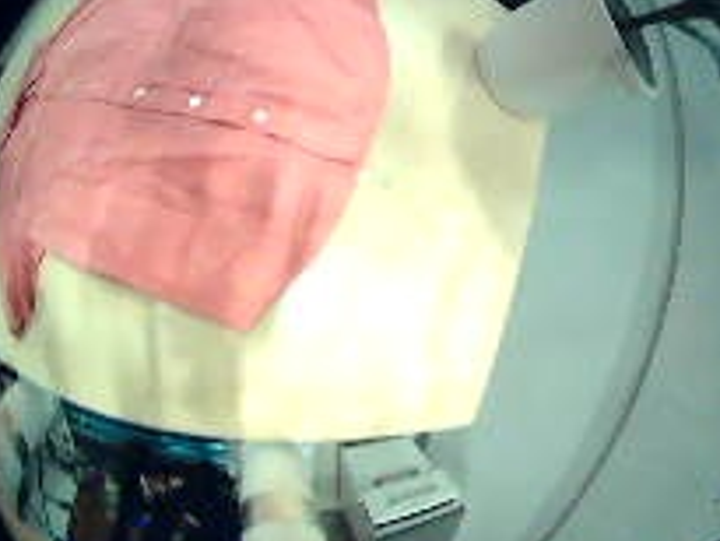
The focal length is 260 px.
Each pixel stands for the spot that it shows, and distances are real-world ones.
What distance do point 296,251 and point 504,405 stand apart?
93.6cm

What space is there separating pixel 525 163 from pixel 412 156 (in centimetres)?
20.9

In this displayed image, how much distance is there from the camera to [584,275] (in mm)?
604

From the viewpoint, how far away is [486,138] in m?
0.332

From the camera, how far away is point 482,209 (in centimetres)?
34.7

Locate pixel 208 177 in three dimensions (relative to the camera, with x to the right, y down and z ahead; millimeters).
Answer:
(-160, -95, 254)

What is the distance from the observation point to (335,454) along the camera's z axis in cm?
116.8

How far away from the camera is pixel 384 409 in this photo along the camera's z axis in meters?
0.354

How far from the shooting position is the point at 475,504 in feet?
2.593

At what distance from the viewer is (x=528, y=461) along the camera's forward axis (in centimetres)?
64.3

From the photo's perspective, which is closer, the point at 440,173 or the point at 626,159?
the point at 440,173

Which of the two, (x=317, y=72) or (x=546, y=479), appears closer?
(x=317, y=72)

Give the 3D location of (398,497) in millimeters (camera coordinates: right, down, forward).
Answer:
(109, 880, 812)

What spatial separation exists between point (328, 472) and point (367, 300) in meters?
1.353

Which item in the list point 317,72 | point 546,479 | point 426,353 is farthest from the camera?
point 546,479

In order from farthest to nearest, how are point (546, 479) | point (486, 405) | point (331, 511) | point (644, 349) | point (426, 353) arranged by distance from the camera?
point (331, 511)
point (486, 405)
point (546, 479)
point (644, 349)
point (426, 353)

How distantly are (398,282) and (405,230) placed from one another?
0.067 metres

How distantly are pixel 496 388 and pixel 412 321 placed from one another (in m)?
0.766

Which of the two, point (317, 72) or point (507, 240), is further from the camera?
point (507, 240)

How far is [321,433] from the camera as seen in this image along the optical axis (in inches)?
13.11

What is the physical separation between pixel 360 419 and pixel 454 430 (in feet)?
3.078

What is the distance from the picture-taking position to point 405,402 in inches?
14.30

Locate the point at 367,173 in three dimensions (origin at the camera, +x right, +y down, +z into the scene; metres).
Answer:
(0.006, -0.112, 0.298)
